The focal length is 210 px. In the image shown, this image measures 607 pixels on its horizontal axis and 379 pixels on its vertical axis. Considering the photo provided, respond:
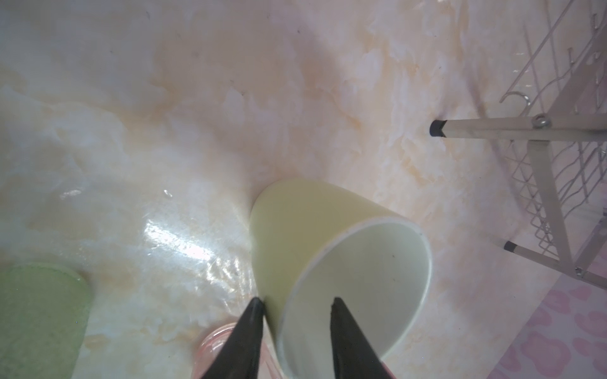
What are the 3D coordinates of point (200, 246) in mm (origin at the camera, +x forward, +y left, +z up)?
(162, 72, -41)

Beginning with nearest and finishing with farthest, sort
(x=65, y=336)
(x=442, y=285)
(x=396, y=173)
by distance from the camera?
(x=65, y=336) → (x=396, y=173) → (x=442, y=285)

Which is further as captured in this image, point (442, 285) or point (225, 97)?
point (442, 285)

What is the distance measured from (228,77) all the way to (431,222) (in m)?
0.275

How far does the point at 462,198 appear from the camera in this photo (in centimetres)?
28.0

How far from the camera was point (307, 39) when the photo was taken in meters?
0.151

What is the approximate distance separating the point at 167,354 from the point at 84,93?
188mm

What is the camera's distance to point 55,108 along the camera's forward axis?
0.112 meters

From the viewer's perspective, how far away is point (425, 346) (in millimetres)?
357

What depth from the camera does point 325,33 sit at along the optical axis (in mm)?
155

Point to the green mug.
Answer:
(296,230)

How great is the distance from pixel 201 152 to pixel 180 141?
0.014 meters

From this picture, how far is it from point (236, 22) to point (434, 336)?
487 mm

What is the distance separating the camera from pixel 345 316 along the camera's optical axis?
7.9 cm

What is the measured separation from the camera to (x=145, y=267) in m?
0.151

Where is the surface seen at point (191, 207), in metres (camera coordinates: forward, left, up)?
(0.152, 0.074, -0.012)

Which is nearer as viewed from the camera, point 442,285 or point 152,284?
point 152,284

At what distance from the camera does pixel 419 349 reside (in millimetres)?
352
